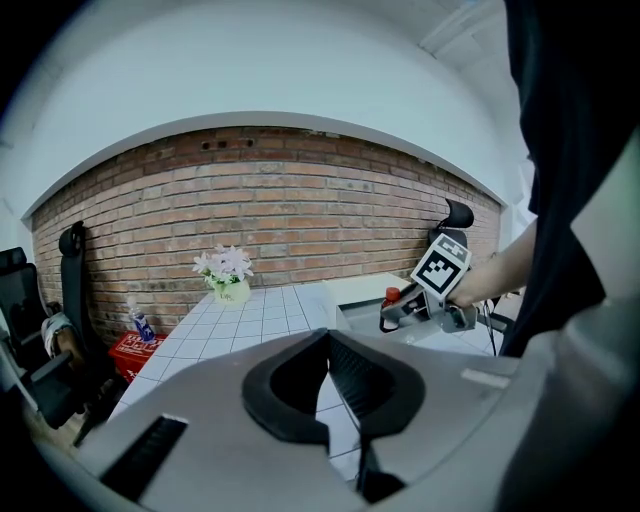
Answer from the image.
Point (395, 303) to point (193, 215), how far in cm? Roughly is fine.
Around 75 cm.
What distance is point (333, 359) from the camera at in cm? Roughly is fine.
Estimated at 9 cm.
What's the straight distance from point (333, 359) over to point (398, 280) in cm? Roughly is fine.
Roughly 43 cm.
From the camera's point of view, is point (193, 215) or point (395, 303) farther away?
I think point (193, 215).
Let me know the depth of point (398, 280). I need it in cm. Roughly is fine.
45 cm, roughly.
depth from camera for point (382, 211)
I need it in cm. Roughly is fine.
It's 73 cm away.
Find the depth of point (236, 155). I need it in cm. Roughly is fine.
Estimated at 51 cm.
